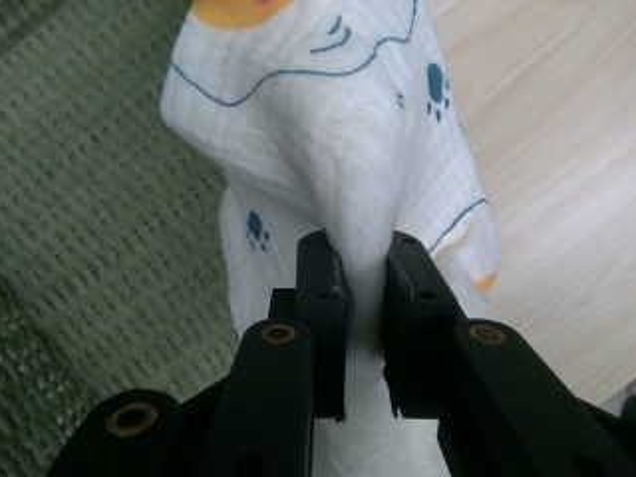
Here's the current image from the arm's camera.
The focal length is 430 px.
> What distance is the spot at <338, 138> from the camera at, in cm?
The distance between the lens and the spot at <338, 138> is 9.1 cm.
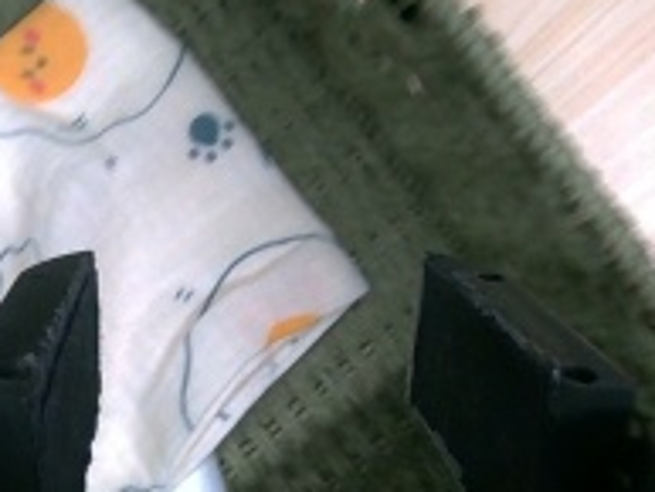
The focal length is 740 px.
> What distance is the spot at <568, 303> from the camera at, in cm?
The distance between the lens and the spot at <568, 303> is 19.4 cm.
